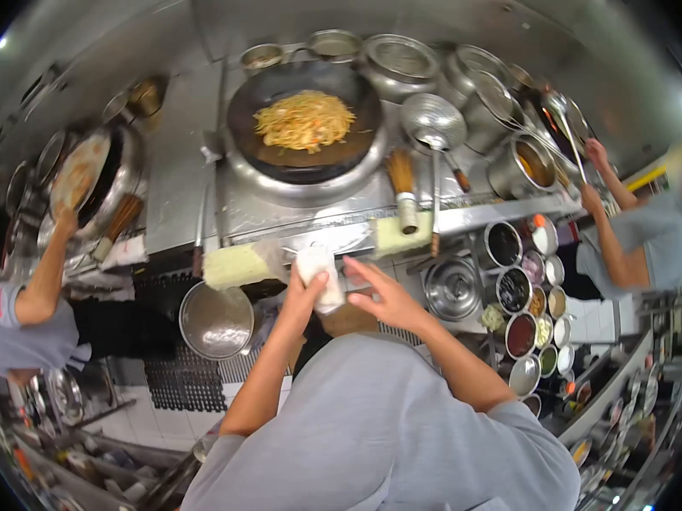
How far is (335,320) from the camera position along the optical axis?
4.769ft

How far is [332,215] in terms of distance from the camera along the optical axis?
0.826 m

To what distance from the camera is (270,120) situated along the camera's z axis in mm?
690

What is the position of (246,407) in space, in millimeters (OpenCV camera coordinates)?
(-162, 260, 372)

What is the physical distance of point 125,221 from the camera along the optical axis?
28.24 inches

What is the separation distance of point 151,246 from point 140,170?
1.356ft

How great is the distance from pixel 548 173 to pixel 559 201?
23.7 centimetres

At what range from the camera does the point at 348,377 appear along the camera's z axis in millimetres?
343

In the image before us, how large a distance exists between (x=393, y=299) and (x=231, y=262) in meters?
0.490

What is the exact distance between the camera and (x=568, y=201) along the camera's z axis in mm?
844

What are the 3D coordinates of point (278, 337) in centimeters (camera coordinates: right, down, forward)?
(-10.2, 13.5, 40.7)

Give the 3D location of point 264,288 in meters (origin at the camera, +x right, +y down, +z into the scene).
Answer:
(-0.304, 0.131, 1.005)

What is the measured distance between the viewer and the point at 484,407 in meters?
0.331

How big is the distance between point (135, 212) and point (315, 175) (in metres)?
0.716

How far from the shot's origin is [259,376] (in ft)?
1.274

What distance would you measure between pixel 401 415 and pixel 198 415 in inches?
68.48

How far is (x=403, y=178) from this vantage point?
784 mm

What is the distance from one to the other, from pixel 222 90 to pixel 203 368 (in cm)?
157.7
